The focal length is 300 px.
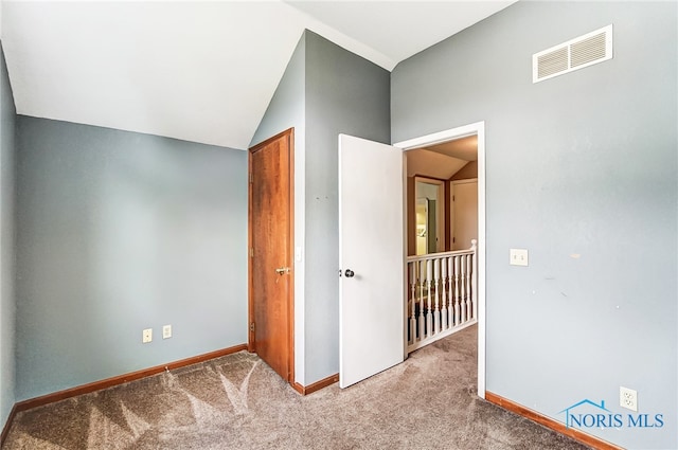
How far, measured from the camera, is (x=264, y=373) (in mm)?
2512

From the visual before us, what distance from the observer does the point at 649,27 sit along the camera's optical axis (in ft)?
4.92

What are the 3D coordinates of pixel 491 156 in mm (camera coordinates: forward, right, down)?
(2100, 1077, -488)

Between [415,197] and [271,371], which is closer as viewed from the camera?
[271,371]

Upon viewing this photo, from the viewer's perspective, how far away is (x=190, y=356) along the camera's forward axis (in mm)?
2676

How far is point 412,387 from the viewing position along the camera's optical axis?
228 centimetres

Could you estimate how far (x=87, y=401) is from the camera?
2.11 meters

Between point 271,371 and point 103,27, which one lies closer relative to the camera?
point 103,27

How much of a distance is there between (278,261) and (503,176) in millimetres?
1810

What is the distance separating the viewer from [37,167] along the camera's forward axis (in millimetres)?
2061

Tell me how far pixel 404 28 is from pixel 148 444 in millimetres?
3186

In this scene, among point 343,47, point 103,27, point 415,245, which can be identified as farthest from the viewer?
point 415,245

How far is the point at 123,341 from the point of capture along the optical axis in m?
2.36

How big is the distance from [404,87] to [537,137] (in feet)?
4.05

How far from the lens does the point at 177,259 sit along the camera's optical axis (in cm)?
261

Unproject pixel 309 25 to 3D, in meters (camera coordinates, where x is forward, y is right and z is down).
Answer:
(2.16, -0.21, -1.45)

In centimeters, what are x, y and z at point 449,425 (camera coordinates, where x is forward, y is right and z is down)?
(184, 69, 124)

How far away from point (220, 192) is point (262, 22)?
1477mm

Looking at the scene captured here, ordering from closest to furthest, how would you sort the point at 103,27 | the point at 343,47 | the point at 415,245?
the point at 103,27 → the point at 343,47 → the point at 415,245

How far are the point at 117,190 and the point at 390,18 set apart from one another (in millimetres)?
2434

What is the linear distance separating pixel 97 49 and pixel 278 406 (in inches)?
102

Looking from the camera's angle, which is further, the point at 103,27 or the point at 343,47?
the point at 343,47

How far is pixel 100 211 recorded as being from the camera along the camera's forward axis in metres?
2.27
